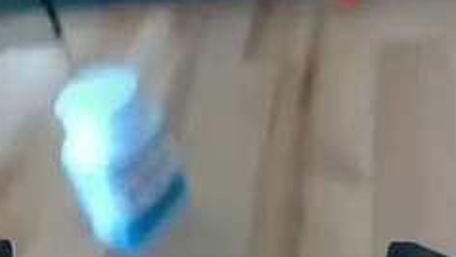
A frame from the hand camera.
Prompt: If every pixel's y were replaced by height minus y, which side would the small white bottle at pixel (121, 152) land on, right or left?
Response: left

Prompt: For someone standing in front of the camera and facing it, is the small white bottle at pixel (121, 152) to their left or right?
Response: right

